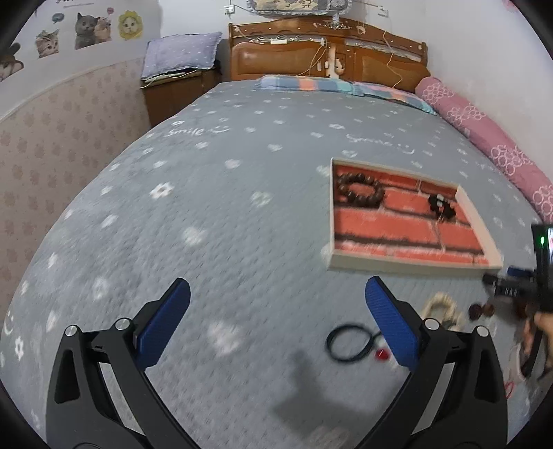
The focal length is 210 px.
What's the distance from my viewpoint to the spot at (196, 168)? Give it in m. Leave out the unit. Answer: 0.445
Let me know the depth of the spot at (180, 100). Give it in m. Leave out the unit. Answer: 1.399
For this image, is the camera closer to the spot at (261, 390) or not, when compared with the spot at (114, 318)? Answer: Yes.
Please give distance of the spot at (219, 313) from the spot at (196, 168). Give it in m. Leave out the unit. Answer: 0.337
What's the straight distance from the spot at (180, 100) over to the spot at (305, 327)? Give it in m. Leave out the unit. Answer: 1.793
